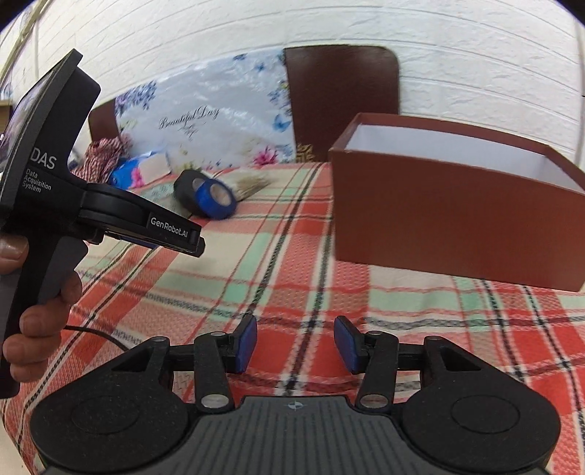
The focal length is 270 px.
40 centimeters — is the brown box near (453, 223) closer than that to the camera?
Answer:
Yes
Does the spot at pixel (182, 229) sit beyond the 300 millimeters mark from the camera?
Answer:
No
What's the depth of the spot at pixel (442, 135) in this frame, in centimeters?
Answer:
29.2 centimeters
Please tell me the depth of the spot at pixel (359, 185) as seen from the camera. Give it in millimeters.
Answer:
197 millimeters
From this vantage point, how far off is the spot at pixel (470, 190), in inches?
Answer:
6.4 inches
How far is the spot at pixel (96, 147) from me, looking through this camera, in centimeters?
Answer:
48.8 centimeters
